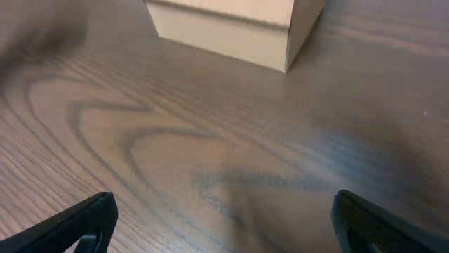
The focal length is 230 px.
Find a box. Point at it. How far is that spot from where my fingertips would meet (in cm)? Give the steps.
Where the fingertips would meet: at (221, 209), depth ≈ 9.5 cm
Box: at (255, 31), depth ≈ 22.8 cm
Ahead = object depth - fingertip depth = 22.8 - 9.5 = 13.3 cm
Right of the fingertips ≈ 3.3 cm
Down from the fingertips ≈ -12.9 cm
Straight-line distance = √(ahead² + right² + down²) = √(13.3² + 3.3² + (-12.9)²) = 18.8 cm
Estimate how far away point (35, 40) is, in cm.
37.7
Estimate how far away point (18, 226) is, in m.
0.209
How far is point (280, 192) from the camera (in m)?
0.189
